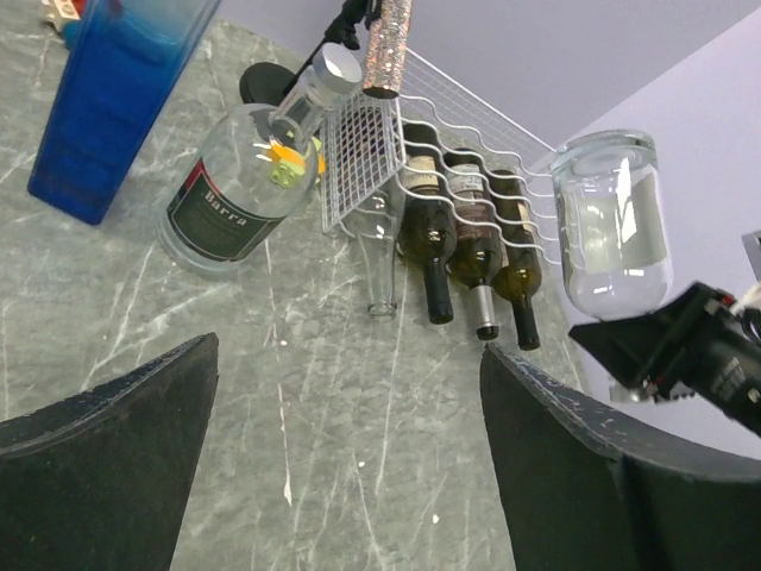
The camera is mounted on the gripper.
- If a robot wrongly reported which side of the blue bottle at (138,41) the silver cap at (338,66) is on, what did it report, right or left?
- left
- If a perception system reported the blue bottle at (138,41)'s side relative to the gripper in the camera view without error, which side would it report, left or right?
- left
